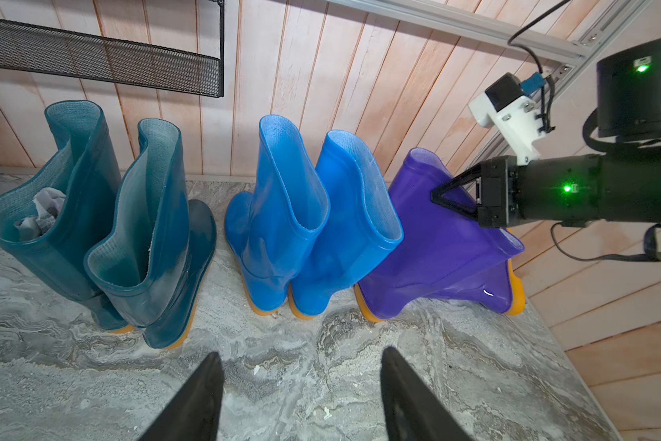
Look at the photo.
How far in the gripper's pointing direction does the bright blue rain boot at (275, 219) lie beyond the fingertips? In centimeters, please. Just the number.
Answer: 19.2
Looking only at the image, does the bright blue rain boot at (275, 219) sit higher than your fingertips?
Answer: Yes.
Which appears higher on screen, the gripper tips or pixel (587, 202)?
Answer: Pixel (587, 202).
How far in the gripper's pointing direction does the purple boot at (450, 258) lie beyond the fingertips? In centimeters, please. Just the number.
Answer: 20.7
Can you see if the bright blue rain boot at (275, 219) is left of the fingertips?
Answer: Yes.
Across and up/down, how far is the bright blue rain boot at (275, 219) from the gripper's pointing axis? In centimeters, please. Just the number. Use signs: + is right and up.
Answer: [-2.9, -5.4]
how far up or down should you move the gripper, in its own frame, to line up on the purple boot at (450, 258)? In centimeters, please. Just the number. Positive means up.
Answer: -11.3
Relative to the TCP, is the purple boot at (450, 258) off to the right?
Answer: Yes.
